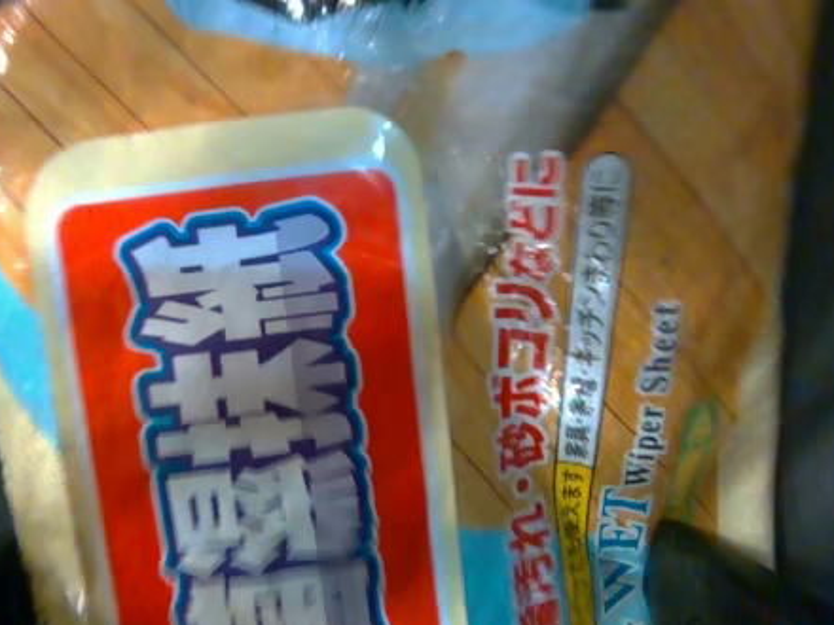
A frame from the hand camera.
The red-and-white packet at <245, 398>, left or right of the fingertips, and how much?
Left 13 mm.
How much up or down, in gripper terms, separates the jaws' aim from the red-and-white packet at <245, 398>?
Up 30 mm.
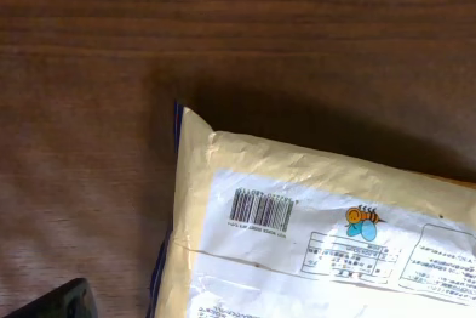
The cream bag at <412, 200>, left or right of the fingertips, and how much?
Right 52 mm.
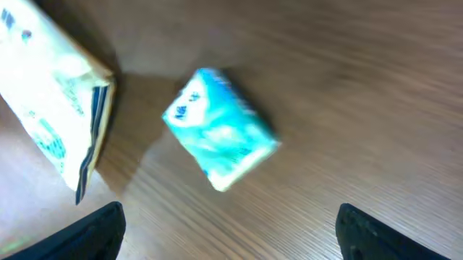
The teal box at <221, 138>, left or right of the fingertips, and how much?
Left 6 mm.
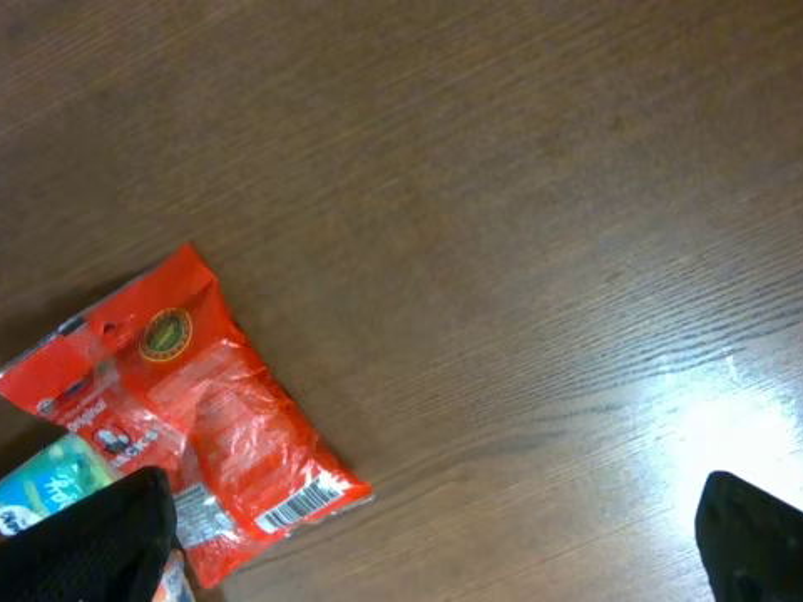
The red bag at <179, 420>, left or right of the fingertips, and how much?
Left 128 mm.
